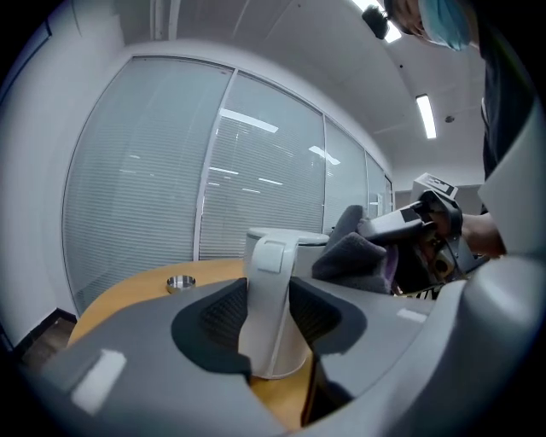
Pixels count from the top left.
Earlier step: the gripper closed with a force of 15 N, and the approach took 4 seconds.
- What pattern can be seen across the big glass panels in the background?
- Thin horizontal lines, like blinds
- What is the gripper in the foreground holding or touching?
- The white container's broad strap-like part
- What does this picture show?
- A wide-angle view of a gripper at a white container on a wooden-coloured table, with a masked person on the right holding another device near a dark cloth, in a room with large blind-covered windows or glass panels.
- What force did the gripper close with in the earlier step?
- The gripper closed with a force of 15 N.
- what is distance of the broad strap-like handle at (267, 291) to the camera
Reply in plain English.
- 0.3 ft.
- What's the range from the camera to the point at (307, 213)? Reply in plain English.
- Somewhere near 3.8 ft.
